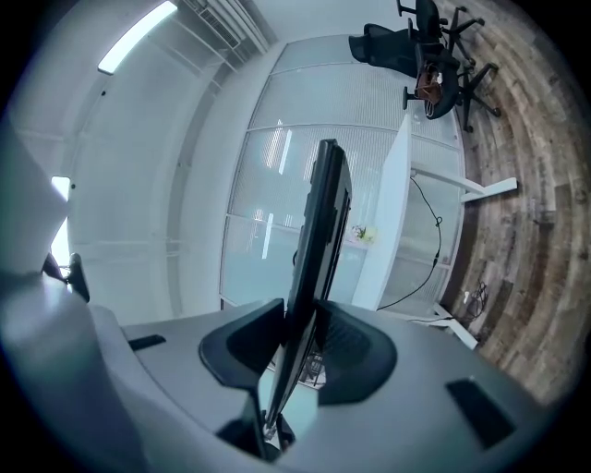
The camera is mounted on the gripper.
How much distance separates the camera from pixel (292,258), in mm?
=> about 1293 mm
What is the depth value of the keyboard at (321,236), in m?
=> about 0.088 m
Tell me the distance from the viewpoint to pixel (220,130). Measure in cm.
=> about 156.1 cm
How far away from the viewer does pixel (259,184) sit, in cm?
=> about 139.8 cm
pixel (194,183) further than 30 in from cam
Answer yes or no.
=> yes
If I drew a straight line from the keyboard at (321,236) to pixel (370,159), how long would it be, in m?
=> about 1.268 m
